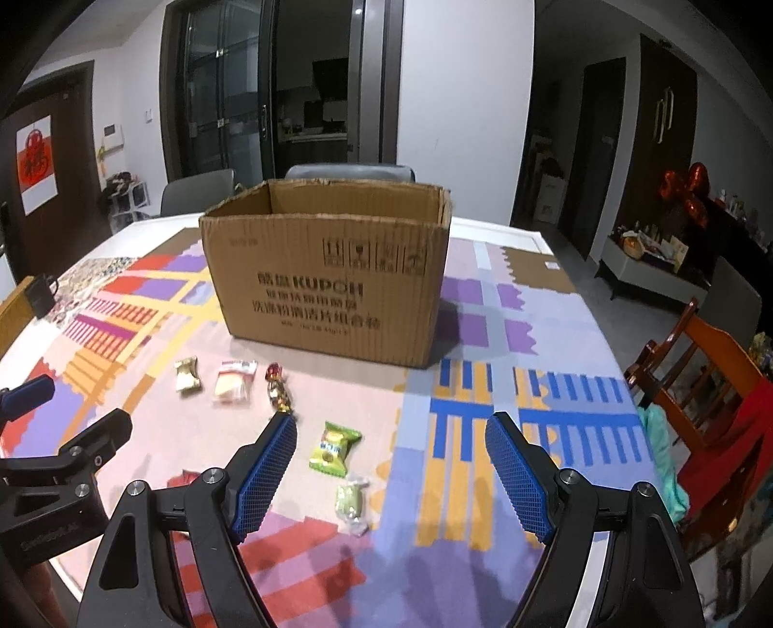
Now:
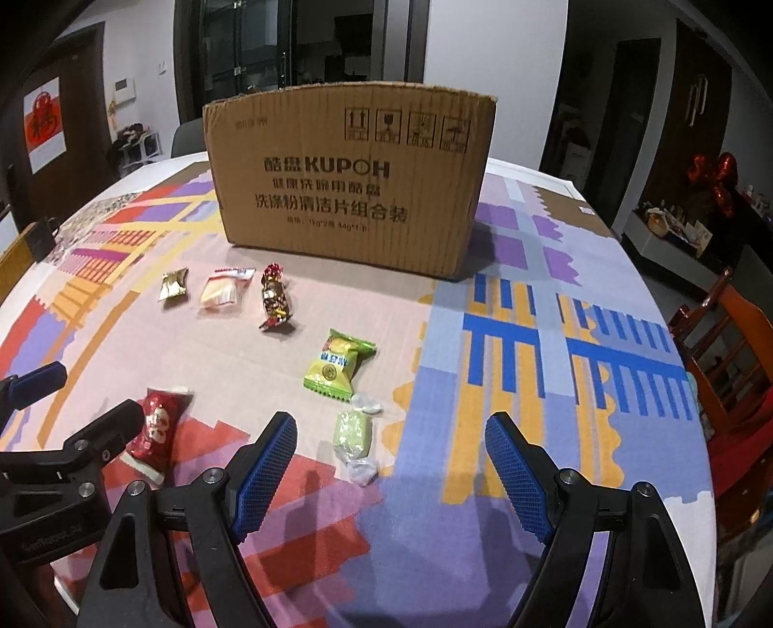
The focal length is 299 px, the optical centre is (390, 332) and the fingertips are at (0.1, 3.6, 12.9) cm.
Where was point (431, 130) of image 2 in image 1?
[395, 258]
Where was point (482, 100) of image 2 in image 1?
[436, 229]
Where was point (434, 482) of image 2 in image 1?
[409, 532]
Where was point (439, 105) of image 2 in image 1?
[401, 237]
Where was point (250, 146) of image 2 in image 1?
[244, 261]
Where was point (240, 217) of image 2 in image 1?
[239, 316]
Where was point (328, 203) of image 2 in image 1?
[315, 312]
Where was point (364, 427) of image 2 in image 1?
[356, 496]
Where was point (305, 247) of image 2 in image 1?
[297, 343]
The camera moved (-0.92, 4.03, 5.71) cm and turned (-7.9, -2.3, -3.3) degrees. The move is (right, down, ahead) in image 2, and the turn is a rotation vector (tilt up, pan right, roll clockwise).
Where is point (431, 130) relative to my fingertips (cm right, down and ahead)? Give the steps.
Same point in image 1: (395, 258)
Lens distortion: too large to triangulate
Depth by eye ≈ 15.3 cm
Right of the camera ≈ 2.5 cm
Down from the camera ≈ -12.6 cm
Offset = (right, down, depth) - fingertips = (2.5, -12.6, 15.3) - (0.1, 3.6, 12.9) = (2.4, -16.2, 2.4) cm
Between the fingers? no
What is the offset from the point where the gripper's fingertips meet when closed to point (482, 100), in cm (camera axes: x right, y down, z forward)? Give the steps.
Same point in image 1: (436, 229)
Lens distortion: too large to triangulate
Depth by eye ≈ 13.1 cm
Right of the camera ≈ 5.5 cm
Down from the camera ≈ -13.8 cm
Offset = (right, down, depth) - fingertips = (5.5, -13.8, 13.1) - (0.1, 3.6, 12.9) = (5.4, -17.4, 0.2) cm
Between the fingers? no
